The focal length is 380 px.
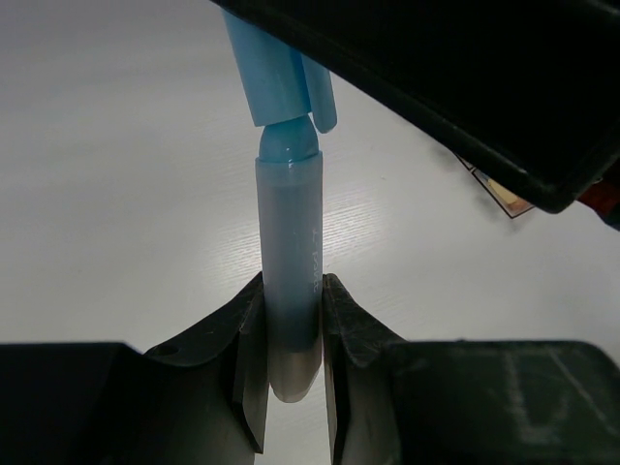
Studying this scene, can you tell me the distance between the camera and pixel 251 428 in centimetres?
9.9

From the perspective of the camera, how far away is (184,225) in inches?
14.55

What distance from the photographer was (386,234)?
1.368ft

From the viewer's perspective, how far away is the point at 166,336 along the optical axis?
0.332 metres

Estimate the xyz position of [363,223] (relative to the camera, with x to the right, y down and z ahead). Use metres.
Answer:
(0.056, -0.016, 0.416)

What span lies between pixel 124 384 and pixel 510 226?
1.630 feet

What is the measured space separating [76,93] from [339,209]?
303 millimetres

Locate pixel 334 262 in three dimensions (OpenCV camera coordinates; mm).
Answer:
(23, 25, 392)

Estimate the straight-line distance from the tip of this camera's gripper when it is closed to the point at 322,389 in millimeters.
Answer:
233

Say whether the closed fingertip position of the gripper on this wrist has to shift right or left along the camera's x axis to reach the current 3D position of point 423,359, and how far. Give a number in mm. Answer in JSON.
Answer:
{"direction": "right", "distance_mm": 16}

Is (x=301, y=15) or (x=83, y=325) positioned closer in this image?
(x=301, y=15)

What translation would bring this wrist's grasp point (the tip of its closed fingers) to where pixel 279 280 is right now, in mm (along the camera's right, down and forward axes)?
(-4, -4, -39)

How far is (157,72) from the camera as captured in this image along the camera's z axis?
1.389ft

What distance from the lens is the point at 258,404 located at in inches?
4.45

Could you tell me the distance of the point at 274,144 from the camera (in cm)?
9.1

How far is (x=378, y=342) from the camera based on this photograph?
0.079 metres

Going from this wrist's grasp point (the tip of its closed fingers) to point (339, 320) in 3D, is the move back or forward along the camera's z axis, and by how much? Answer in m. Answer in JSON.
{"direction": "back", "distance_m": 0.056}

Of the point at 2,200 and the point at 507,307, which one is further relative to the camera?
the point at 507,307

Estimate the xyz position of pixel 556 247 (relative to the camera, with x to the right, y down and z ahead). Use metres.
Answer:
(0.304, 0.012, 0.468)

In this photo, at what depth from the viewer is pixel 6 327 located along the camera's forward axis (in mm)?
306

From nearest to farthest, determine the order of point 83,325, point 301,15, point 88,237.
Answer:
point 301,15
point 83,325
point 88,237

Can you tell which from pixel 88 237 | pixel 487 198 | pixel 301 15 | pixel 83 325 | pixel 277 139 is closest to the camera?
pixel 301 15

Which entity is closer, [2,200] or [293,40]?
[293,40]

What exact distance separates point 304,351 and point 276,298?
22mm

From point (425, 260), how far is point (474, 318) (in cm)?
8.0

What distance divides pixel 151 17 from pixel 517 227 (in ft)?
1.678

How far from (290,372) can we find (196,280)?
24.9cm
